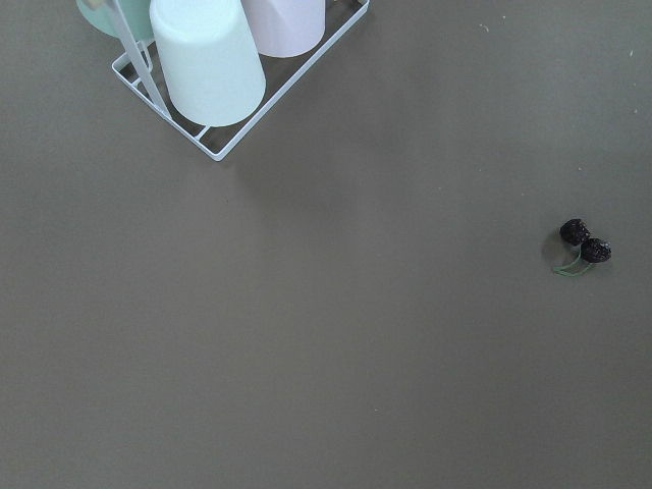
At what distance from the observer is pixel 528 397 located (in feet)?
1.416

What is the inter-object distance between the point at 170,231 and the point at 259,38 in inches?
7.21

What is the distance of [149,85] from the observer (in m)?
0.396

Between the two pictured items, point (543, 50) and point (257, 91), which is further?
point (543, 50)

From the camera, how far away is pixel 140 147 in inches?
17.32

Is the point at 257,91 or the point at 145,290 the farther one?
the point at 145,290

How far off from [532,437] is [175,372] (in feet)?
1.053

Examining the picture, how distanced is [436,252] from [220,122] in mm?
227

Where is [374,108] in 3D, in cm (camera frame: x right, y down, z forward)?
(4.7, -13.8, 47.0)

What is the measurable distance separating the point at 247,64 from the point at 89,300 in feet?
0.794

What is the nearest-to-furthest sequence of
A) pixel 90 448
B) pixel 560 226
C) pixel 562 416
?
pixel 90 448, pixel 562 416, pixel 560 226

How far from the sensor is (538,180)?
1.553ft

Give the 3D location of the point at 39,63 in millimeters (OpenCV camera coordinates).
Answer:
(-271, -173, 445)

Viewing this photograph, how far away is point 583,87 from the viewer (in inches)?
19.64

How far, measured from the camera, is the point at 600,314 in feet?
1.488

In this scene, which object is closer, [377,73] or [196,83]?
[196,83]

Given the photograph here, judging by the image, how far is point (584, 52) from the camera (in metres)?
0.507

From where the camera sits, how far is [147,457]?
15.40 inches

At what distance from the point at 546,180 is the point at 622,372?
196mm

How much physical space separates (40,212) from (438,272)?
0.364 meters

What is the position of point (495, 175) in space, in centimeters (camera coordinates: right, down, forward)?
(16.8, -7.1, 47.0)

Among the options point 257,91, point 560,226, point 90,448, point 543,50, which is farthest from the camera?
point 543,50

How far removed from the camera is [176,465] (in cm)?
39.2
